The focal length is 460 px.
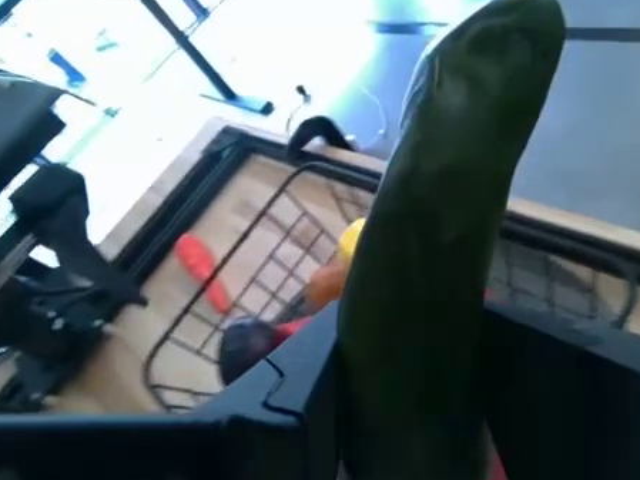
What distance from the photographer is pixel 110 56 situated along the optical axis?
3415mm

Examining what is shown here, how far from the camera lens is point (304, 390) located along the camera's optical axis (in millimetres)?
64

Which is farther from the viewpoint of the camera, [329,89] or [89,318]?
[329,89]

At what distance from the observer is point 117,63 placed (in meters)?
3.455

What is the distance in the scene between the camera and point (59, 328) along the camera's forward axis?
625 millimetres

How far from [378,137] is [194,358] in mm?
1565

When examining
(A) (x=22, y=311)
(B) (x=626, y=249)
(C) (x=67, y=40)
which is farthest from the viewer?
(C) (x=67, y=40)

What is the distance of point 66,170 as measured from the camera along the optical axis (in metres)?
0.331

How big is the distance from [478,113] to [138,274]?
2.095ft

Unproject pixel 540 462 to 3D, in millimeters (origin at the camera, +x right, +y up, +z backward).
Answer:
(34, -35, -69)

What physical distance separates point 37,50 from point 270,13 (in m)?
1.556

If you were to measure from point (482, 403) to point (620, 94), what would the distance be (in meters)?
1.732

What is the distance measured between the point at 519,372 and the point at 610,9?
7.005 feet

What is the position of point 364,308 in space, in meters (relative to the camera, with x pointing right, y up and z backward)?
(0.008, -0.012, -0.084)

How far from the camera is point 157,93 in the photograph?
327.1 cm

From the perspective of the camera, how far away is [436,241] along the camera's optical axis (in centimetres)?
8.1

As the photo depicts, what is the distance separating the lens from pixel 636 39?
1524 mm

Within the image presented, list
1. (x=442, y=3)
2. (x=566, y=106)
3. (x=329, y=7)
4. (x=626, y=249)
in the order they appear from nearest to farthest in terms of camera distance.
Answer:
(x=626, y=249) < (x=566, y=106) < (x=442, y=3) < (x=329, y=7)

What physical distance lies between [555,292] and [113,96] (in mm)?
3774

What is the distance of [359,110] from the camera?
211.5 centimetres

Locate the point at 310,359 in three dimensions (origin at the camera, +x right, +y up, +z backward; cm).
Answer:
(-0.1, -1.9, -7.3)

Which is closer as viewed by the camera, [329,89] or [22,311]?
[22,311]

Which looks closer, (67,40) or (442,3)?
(442,3)
